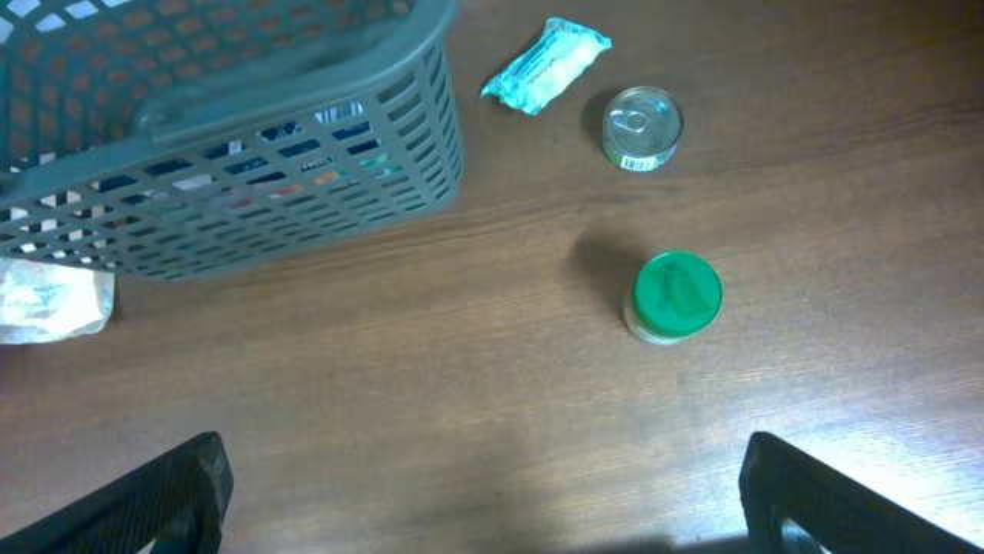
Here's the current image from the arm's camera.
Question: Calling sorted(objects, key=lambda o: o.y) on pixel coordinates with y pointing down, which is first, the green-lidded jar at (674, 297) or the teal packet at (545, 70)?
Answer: the teal packet

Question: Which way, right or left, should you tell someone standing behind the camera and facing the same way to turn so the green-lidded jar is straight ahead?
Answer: right

